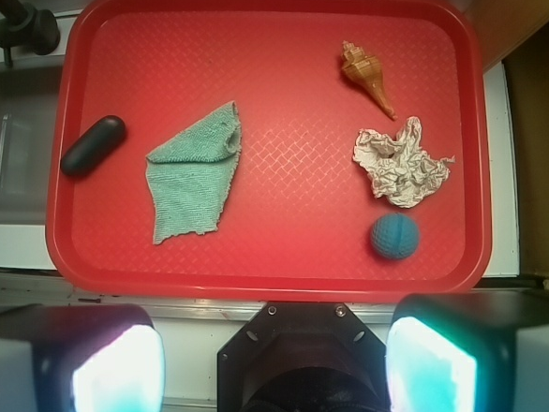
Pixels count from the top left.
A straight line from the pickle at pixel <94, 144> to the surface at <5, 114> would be 0.14m long.
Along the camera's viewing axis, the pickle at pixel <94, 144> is 0.28m out.
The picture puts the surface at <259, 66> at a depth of 0.31m.
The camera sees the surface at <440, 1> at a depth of 0.30m.
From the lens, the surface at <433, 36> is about 0.31m away.
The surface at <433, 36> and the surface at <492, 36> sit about 0.06m from each other.
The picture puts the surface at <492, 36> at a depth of 0.28m.
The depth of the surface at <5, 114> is 0.31m.
